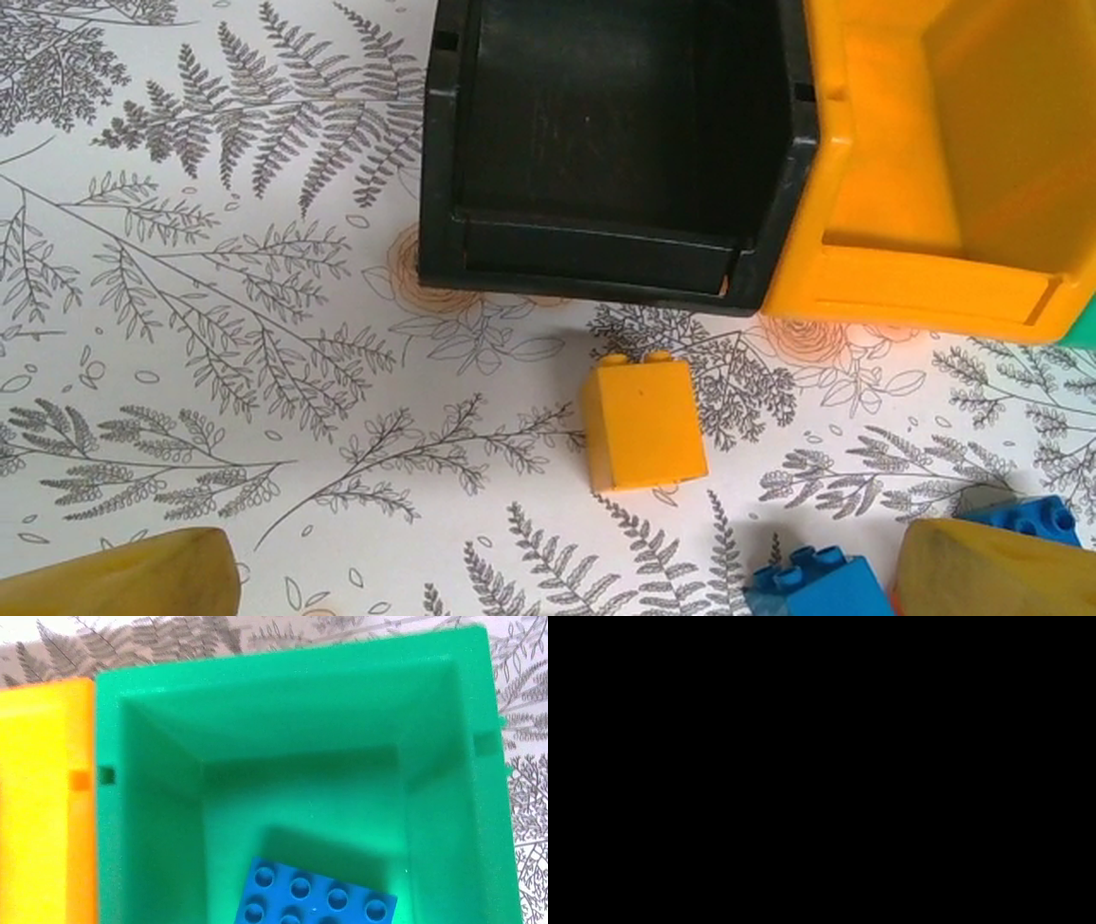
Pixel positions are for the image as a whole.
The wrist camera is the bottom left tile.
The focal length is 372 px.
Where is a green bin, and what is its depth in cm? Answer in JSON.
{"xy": [154, 882], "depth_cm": 12.7}
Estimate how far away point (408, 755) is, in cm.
15.8
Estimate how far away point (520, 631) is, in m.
0.176
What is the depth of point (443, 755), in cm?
11.8
